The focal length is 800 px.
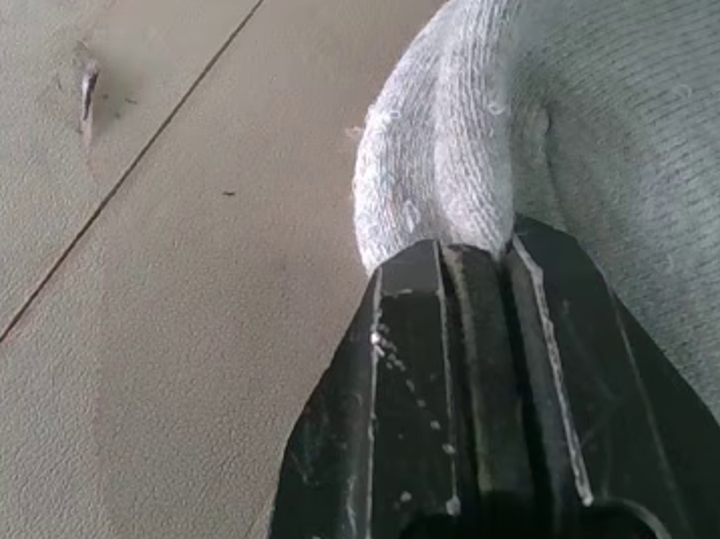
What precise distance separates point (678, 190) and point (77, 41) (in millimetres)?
97

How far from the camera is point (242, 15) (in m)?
0.134

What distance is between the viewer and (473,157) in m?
0.091

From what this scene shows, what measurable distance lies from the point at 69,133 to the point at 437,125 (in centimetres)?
6.1

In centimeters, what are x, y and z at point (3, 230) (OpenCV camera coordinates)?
(-5.2, -0.6, 11.7)

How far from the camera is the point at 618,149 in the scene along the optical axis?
0.329 feet

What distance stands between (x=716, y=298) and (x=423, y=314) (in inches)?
1.77

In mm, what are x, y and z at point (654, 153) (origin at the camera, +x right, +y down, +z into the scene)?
(38, -15, 100)

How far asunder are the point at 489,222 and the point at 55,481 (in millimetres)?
65

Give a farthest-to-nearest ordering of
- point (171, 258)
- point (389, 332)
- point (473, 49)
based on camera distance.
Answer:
point (171, 258) > point (473, 49) > point (389, 332)

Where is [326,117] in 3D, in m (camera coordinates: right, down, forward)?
(-0.005, -0.024, 0.126)

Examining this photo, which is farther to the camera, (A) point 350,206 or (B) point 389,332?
(A) point 350,206

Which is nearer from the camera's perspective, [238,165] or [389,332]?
[389,332]

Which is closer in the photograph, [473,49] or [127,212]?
[473,49]

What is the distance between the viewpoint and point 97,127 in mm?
124

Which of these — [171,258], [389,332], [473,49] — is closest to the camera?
[389,332]

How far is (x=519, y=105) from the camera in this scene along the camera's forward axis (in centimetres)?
9.7

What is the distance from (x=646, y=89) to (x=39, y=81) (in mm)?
93

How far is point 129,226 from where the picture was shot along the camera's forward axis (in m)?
0.119

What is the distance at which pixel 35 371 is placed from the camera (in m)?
0.110

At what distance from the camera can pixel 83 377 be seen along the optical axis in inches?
4.34

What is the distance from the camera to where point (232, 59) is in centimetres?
13.1
